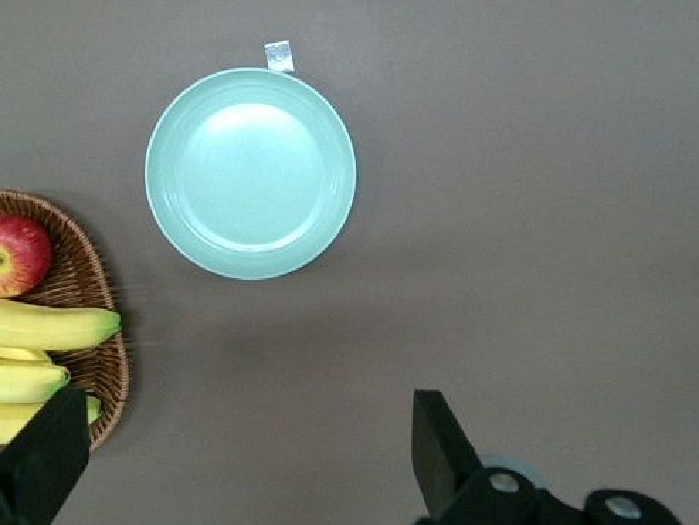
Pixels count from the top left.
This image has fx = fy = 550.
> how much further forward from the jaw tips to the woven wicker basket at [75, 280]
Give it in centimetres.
37.0 centimetres
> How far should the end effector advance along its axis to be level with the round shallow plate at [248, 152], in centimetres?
37.1 centimetres
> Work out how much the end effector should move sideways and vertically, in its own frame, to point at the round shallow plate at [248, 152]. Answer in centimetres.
Left by 2.7 centimetres / up by 6.9 centimetres
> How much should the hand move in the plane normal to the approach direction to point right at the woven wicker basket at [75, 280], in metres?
Left by 0.197 metres / down by 0.055 metres
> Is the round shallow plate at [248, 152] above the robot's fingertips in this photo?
Yes
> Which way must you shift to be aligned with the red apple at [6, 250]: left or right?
Left
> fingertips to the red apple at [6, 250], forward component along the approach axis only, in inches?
12.4 inches
